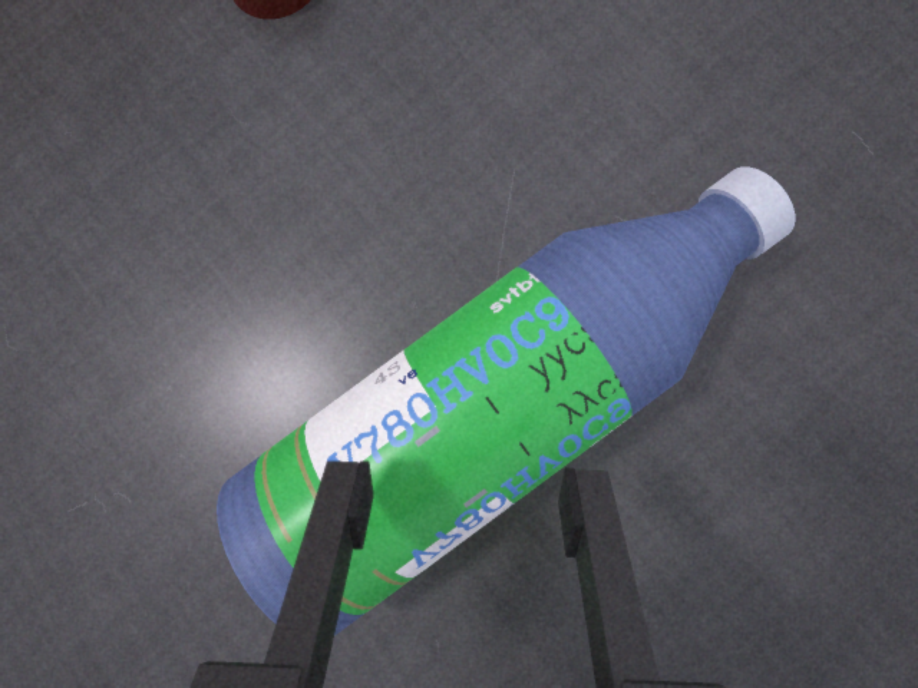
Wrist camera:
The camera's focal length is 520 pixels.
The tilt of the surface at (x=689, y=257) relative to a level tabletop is 26 degrees.
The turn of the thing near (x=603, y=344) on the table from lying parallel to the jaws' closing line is 38 degrees.
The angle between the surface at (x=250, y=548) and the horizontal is 10 degrees.
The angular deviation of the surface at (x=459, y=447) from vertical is 78 degrees.
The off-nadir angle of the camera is 9 degrees.
